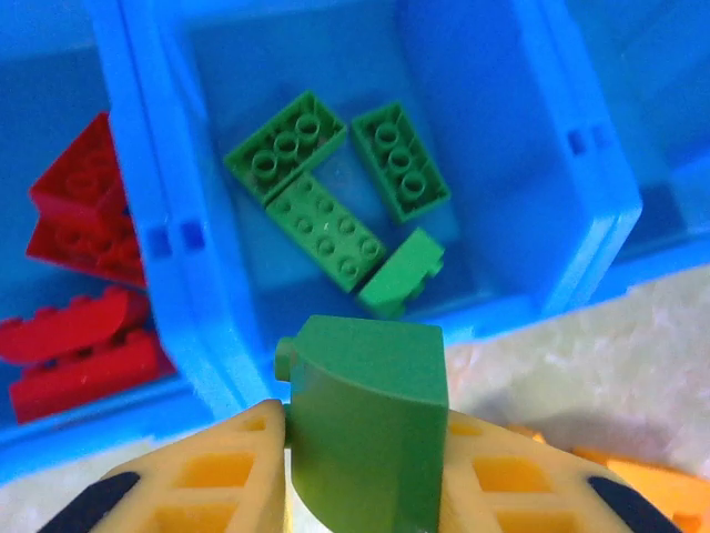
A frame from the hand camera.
Q1. Find the depth of the spot at pixel (435, 461). (Unit: centimeters) Reply in plain English.
A1. Maybe 6.8 cm.

Q2. Depth of the spot at pixel (492, 133) from the viewer? (Unit: centimeters) Reply in plain English.
A2. It's about 20.8 cm away.

Q3. Would you say the spot at pixel (171, 131) lies more than 30 cm from where the camera is? True or false?
A3. False.

